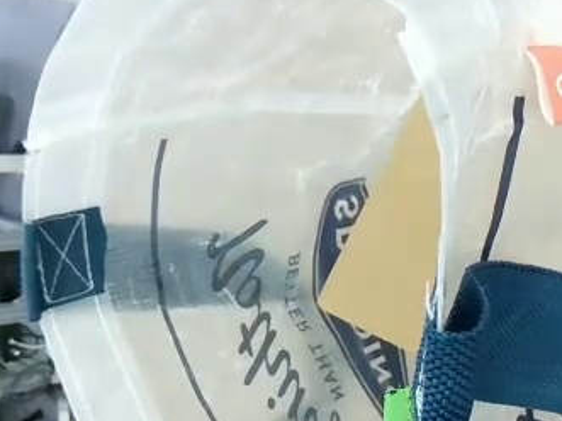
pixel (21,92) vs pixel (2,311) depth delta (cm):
46.2
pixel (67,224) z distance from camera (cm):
21.7
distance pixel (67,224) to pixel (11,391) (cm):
227.8
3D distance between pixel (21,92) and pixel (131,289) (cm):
258.4
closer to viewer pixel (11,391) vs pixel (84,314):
pixel (84,314)
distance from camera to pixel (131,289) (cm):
23.0
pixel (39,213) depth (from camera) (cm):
21.4
